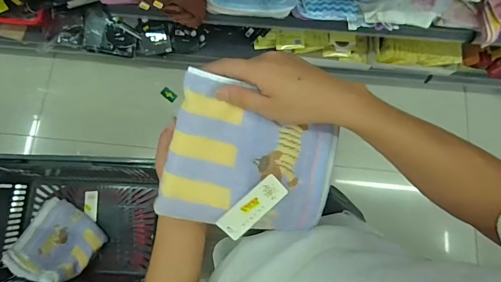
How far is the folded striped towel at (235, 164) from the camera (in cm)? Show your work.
Edge pixels: (169, 144), (330, 182)
Actual size ≈ 18.3 cm
Size in pixels = √((330 - 169)² + (182 - 144)²) = 165 px
Focal length ≈ 350 px
Depth = focal length · actual size / size in pixels = 350 · 18.3 / 165 = 38.8 cm
